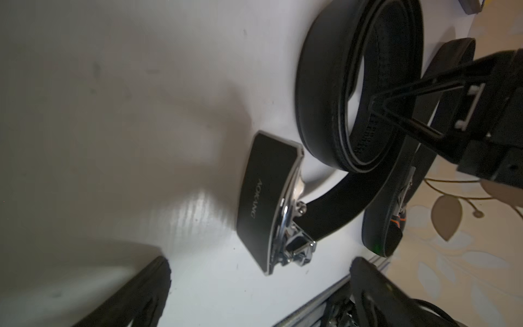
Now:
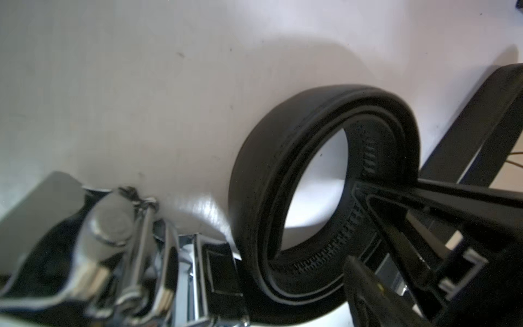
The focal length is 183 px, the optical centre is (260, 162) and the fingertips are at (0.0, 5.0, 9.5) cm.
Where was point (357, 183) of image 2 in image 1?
[373, 97]
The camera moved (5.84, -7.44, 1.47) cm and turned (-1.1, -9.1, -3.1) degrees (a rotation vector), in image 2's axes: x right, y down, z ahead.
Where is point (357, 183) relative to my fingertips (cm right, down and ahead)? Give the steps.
Match in image 1: (373, 97)
Lens distortion: small
Corrected for the turn = (373, 97) rotated by (1.1, 9.1, 3.1) degrees = (423, 92)
Parallax in y = 92 - 183 = -91 px
Pixels from centre = 92 - 162 = -70 px
Depth = (focal length · move down - pixels from centre · move ahead) / parallax = (183 · (-7.44) - (-70) · 1.47) / (-91) = (-1361.52 - (-102.9)) / (-91) = -1258.62 / (-91) = 13.8 cm
Right of the camera = (x - centre x) · depth / focal length = (357 - 260) · 13.8 / 183 = 7.3 cm
Down from the camera = (y - centre y) · depth / focal length = (183 - 162) · 13.8 / 183 = 1.6 cm
From the fingertips = (right, down, depth) - fingertips = (7.3, 1.6, 13.8) - (0.0, 5.0, 9.5) = (7.3, -3.4, 4.3) cm
Between the fingers? no
